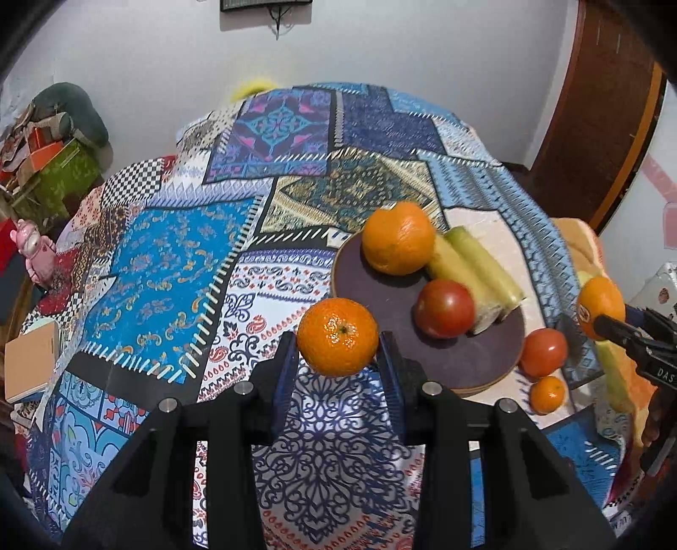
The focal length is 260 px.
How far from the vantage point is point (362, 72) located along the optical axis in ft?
3.380

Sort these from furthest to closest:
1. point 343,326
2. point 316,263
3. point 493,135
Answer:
1. point 493,135
2. point 316,263
3. point 343,326

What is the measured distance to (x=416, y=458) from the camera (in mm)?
133

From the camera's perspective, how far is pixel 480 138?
1498 mm

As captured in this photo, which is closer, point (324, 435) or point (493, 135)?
point (324, 435)

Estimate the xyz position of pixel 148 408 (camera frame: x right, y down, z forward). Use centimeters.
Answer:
(-14.1, 10.1, 13.4)

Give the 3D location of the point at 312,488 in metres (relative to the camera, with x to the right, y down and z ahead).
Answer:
(-0.016, 0.129, 0.116)

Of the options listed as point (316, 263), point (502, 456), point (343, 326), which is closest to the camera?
point (502, 456)

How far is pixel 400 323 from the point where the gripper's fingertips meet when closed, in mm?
90

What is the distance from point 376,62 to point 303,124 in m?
1.023

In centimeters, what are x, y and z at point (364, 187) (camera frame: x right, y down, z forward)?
(3.3, -11.3, 33.3)

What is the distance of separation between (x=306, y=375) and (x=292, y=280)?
84 millimetres

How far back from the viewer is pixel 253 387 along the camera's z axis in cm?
7.6

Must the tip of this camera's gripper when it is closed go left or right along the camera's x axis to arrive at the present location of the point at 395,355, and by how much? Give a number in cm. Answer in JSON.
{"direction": "right", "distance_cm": 2.2}

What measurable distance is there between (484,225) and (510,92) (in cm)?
177.6

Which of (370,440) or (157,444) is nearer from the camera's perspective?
(157,444)

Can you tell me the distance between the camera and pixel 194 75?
0.806 metres

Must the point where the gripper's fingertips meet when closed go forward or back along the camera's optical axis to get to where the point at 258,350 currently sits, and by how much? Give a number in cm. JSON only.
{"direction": "forward", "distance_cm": 5.5}

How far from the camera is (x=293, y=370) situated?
0.101 m

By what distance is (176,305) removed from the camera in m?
0.203

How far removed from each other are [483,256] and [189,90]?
1357 mm

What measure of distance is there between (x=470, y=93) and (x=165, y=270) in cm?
178.7

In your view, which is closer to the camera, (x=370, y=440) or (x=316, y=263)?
(x=370, y=440)

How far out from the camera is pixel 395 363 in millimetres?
92

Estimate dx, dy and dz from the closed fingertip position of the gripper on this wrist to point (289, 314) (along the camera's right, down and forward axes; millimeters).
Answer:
(-41, -1, 78)

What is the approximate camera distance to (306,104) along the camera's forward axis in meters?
0.425

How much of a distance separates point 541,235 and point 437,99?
1.387 metres
